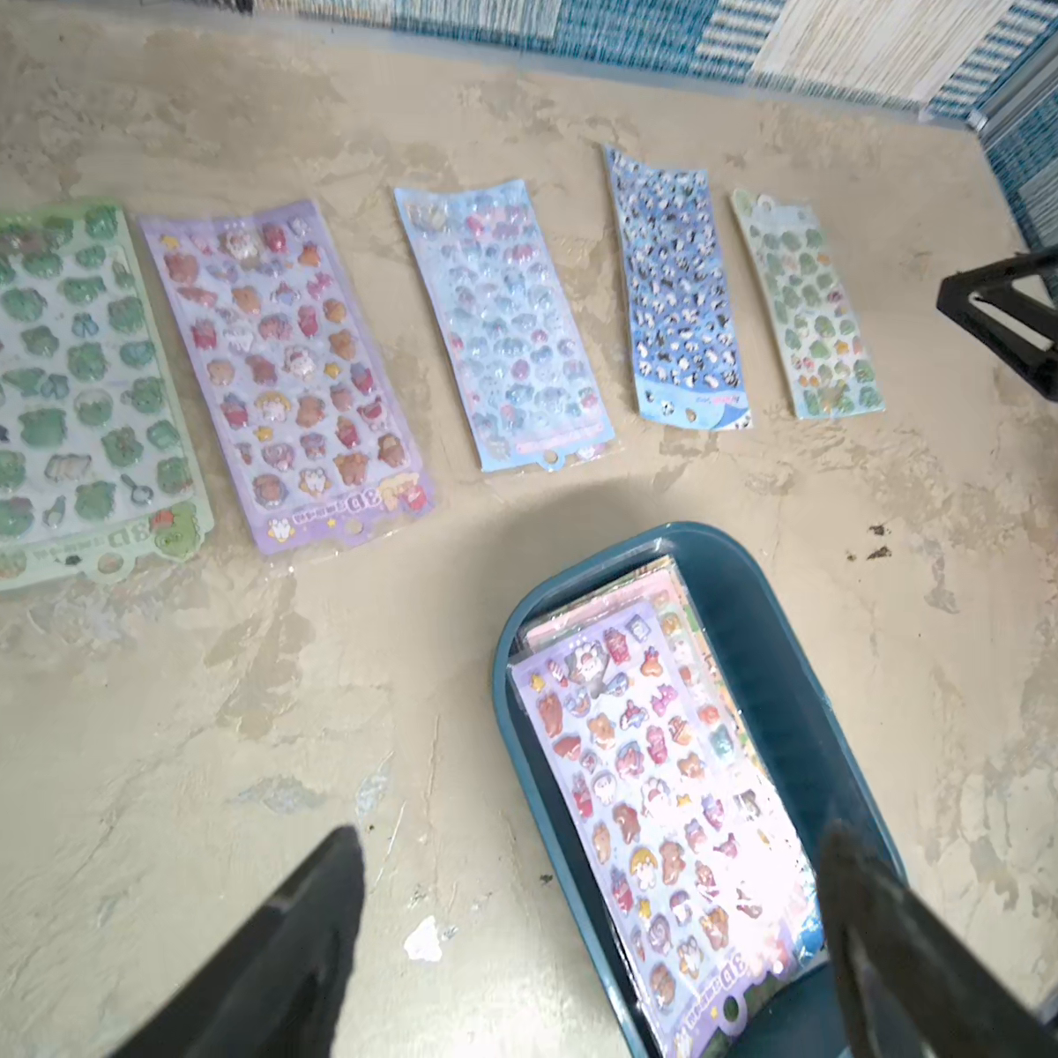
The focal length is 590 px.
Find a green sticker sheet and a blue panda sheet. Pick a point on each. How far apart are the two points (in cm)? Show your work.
Green sticker sheet: at (67, 446), depth ~ 28.9 cm
Blue panda sheet: at (684, 358), depth ~ 43.6 cm
Gap in the image plane ~ 33.2 cm
Depth gap = 43.6 - 28.9 = 14.7 cm
Distance = sqrt(gap in the image plane**2 + depth gap**2) = sqrt(33.2**2 + 14.7**2) = 36.3 cm
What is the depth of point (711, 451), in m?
0.423
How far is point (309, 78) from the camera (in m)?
0.396
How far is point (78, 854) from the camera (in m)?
0.251
